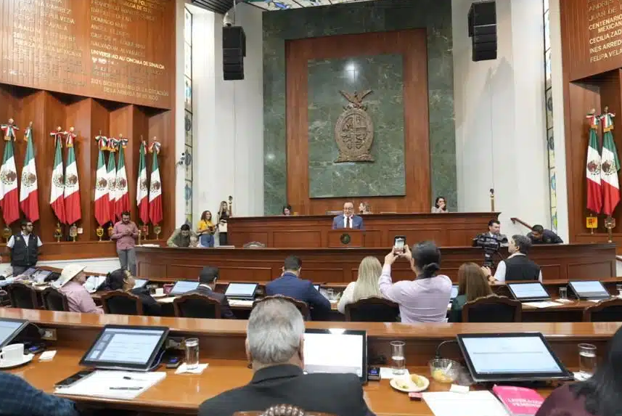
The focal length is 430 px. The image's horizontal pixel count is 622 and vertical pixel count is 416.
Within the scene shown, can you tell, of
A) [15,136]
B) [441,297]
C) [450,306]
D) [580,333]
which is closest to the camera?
[580,333]

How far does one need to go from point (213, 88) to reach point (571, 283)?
8.25 metres

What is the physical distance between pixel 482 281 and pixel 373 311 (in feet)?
2.80

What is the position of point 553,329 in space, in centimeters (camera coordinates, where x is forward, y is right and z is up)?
(202, 114, -58)

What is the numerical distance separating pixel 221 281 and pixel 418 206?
6.45 metres

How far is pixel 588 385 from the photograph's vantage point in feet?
3.61

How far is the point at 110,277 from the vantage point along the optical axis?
445cm

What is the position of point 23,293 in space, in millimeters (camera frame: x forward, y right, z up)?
(4129, -2796, -836)

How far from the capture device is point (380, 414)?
144 centimetres

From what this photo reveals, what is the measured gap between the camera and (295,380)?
3.67ft

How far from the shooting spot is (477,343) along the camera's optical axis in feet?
6.01

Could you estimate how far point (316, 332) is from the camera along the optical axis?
1.99 metres

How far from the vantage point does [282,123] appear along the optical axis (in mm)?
11336

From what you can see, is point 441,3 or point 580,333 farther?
point 441,3

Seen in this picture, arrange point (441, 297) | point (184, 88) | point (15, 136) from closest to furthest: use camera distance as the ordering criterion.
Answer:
point (441, 297) → point (15, 136) → point (184, 88)

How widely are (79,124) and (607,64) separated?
370 inches

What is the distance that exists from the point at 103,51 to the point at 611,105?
9318 mm

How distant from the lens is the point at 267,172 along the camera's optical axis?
1127cm

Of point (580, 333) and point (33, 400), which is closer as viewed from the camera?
point (33, 400)

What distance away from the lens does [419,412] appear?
4.75ft

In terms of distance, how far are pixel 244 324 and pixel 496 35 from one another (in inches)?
339

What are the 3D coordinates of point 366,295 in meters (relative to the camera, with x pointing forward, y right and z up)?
(3.37, 0.43, -0.70)

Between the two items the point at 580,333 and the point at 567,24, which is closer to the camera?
the point at 580,333
